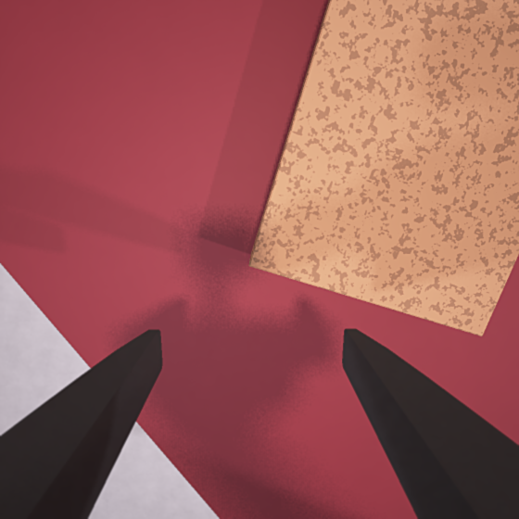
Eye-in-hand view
the box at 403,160 up/down from approach axis (gripper frame): 0.079 meters up
the box ahead of fingertips along the approach axis: 0.065 meters
the box left/right from fingers: 0.085 meters right
Up or down in image to aim the gripper at the spot at 352,183: up
